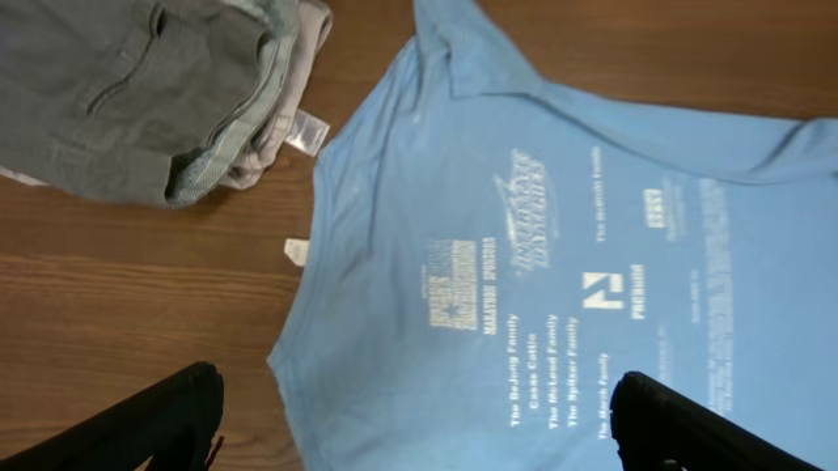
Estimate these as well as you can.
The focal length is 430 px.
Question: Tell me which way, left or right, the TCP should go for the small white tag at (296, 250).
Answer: With the gripper as reference, the small white tag at (296, 250) sits to the left.

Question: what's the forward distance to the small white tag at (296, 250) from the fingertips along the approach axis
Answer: The forward offset of the small white tag at (296, 250) from the gripper's fingertips along the approach axis is 0.316 m.

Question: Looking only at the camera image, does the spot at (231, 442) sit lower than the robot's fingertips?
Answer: Yes.

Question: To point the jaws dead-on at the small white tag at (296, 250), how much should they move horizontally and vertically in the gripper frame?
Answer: In the gripper's frame, pointing the fingers straight at the small white tag at (296, 250) calls for a shift of 0.128 m to the left and 0.134 m down.

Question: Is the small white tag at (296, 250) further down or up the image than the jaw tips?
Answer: The small white tag at (296, 250) is further up in the image.

